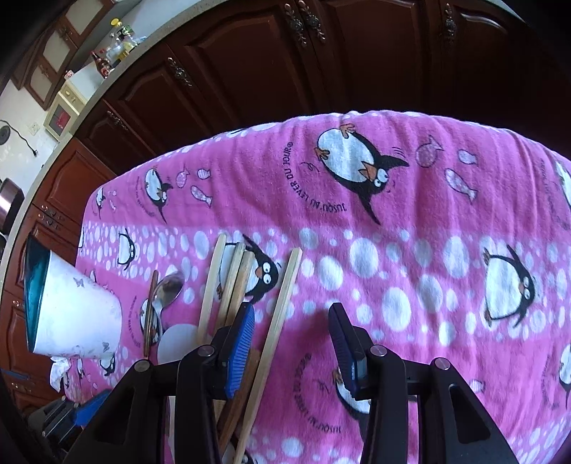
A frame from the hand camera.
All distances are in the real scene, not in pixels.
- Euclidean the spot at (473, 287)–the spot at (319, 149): 130 mm.
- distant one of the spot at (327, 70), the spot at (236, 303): The spot at (327, 70).
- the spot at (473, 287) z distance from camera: 97 mm.
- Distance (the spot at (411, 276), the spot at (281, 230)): 92 mm.
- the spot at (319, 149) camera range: 125 mm.
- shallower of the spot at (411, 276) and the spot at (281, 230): The spot at (411, 276).
